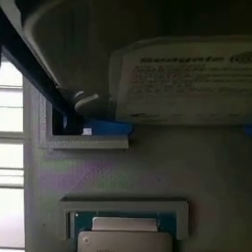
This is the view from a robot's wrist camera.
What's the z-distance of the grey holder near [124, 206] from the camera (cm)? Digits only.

15.8

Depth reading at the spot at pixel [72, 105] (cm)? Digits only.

11.9

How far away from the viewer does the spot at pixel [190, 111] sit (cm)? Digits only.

11.9

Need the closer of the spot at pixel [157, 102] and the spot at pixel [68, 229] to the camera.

spot at pixel [157, 102]

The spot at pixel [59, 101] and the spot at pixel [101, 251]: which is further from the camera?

spot at pixel [101, 251]

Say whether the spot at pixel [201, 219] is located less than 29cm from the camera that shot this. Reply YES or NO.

YES

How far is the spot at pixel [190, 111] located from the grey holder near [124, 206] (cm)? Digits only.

6.0

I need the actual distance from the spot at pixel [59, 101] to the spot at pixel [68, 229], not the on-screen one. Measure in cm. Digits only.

7.1

